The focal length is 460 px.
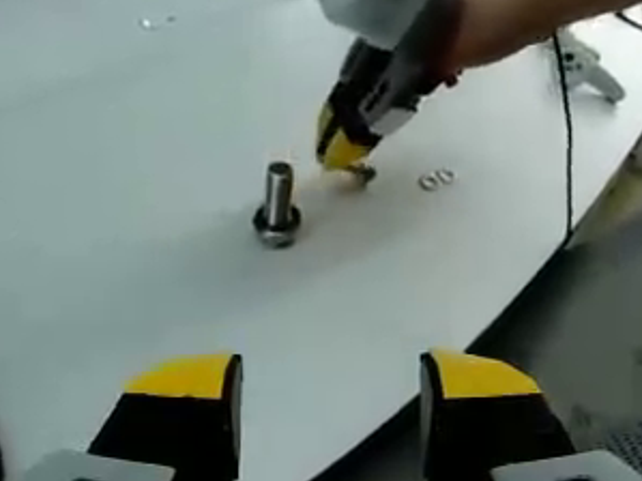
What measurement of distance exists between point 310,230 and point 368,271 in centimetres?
5.8

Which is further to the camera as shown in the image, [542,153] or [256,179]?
[542,153]

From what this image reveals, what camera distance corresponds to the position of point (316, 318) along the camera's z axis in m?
0.317

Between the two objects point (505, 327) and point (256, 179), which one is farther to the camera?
point (256, 179)

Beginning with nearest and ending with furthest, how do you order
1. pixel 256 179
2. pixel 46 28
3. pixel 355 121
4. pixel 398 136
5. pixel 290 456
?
pixel 290 456
pixel 355 121
pixel 256 179
pixel 398 136
pixel 46 28

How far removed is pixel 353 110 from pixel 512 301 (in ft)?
0.649

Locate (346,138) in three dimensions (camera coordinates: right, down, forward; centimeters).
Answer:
(1.9, -7.6, 33.5)

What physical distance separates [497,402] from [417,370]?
0.221 metres

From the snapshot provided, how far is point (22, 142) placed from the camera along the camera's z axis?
39.0 centimetres

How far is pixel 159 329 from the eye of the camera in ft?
0.965

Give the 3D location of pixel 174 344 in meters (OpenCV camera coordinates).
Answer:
(-0.096, 0.072, 0.290)

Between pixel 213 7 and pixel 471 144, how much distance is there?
0.460 meters

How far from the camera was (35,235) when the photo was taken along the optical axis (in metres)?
0.324

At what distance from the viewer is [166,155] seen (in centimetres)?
40.4

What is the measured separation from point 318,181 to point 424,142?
13.3 centimetres

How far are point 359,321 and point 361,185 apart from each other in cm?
13.9

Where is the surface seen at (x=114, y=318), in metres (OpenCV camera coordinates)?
(-0.142, 0.059, 0.293)

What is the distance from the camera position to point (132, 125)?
16.76 inches

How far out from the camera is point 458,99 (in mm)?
531

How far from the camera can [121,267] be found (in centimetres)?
32.0

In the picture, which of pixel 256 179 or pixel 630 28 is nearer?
pixel 256 179

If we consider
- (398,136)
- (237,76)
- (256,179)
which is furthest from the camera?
(237,76)

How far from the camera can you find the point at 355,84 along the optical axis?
0.329m
